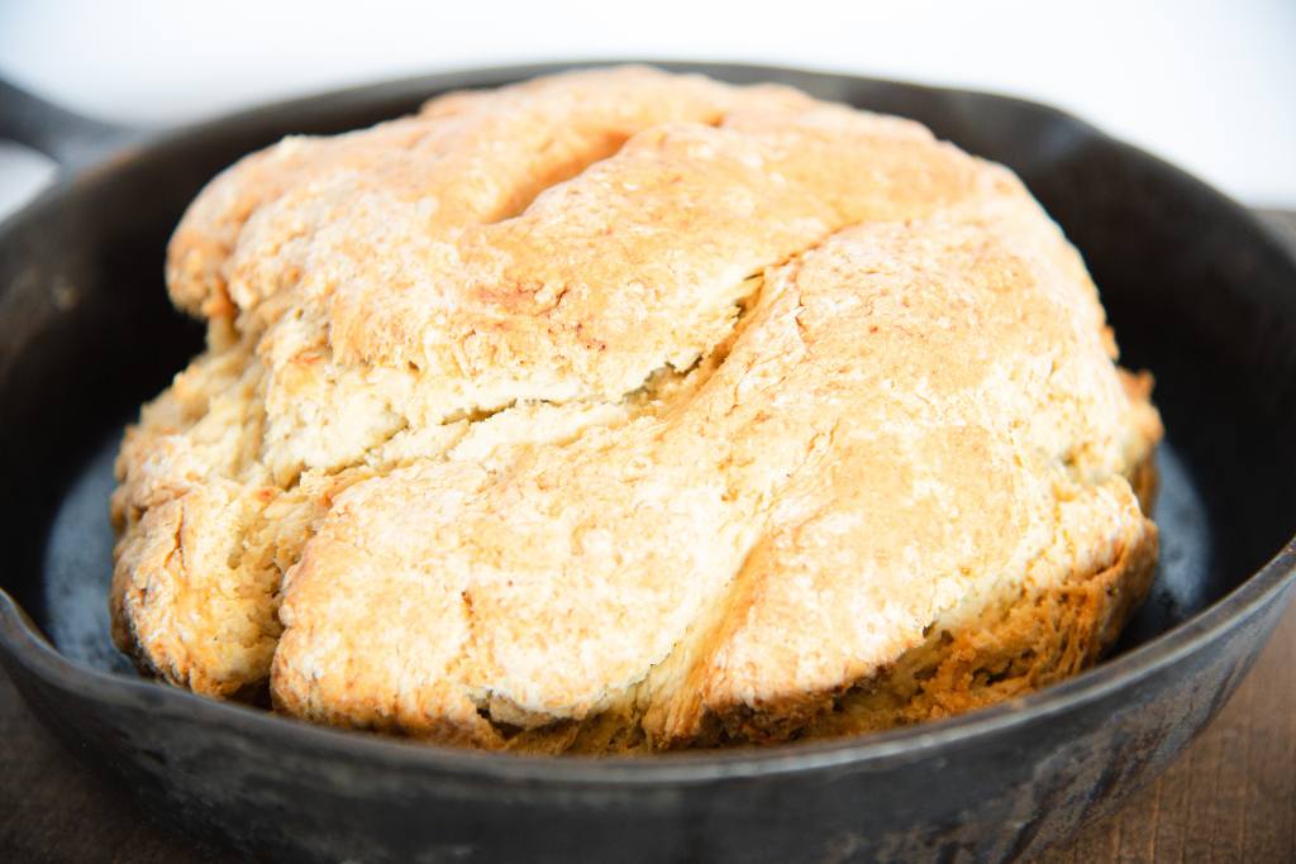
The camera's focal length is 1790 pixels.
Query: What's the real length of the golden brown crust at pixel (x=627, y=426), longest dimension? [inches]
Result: 7.5 inches.
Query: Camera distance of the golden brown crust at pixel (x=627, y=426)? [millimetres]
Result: 324 millimetres.
